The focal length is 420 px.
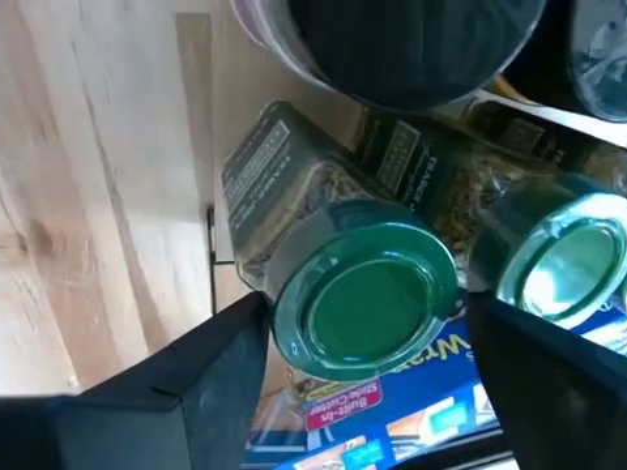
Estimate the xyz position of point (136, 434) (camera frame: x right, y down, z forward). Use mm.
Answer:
(-20, 22, 48)

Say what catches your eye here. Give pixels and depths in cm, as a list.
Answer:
- green-lidded jar [365,299]: 9.5 cm

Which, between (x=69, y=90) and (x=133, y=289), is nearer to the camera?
(x=69, y=90)

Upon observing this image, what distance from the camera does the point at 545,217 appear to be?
9.3cm

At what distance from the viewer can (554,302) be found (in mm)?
106

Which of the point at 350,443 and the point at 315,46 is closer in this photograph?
the point at 315,46

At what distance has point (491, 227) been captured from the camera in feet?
0.34

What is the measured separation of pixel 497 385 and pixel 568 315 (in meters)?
0.04

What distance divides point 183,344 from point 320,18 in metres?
0.06

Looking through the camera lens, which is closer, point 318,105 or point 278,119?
point 278,119

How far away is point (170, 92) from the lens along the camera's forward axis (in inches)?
8.08

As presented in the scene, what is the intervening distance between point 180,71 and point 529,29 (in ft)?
0.56

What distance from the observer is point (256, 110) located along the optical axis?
21.9cm

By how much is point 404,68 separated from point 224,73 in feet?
0.53

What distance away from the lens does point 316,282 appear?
0.09 metres

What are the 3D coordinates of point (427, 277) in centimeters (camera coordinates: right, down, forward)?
(2.6, 1.0, 9.6)

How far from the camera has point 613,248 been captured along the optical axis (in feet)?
0.34

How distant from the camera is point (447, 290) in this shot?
0.325 ft
